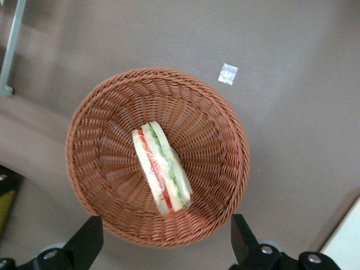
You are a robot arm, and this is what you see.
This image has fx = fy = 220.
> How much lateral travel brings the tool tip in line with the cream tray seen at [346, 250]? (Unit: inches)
12.3 in right, roughly.
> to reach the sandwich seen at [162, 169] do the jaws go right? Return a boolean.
false
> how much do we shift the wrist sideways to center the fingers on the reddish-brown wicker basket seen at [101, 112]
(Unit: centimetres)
11.9 cm left, approximately.
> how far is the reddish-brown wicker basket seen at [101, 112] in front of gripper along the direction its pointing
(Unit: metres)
0.209 m ahead.
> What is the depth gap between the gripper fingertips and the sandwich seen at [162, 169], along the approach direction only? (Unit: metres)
I'd say 0.137 m.
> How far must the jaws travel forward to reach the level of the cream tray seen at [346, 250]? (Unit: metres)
Approximately 0.203 m.
